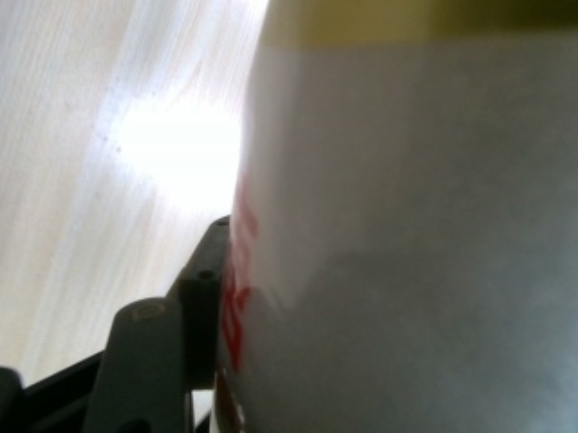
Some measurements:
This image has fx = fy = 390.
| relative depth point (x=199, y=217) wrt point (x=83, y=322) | 10.8 centimetres |
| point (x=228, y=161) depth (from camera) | 35.7 centimetres |
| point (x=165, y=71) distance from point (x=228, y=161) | 13.4 centimetres |
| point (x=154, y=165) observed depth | 24.6 centimetres |
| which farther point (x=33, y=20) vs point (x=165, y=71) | Point (x=165, y=71) |
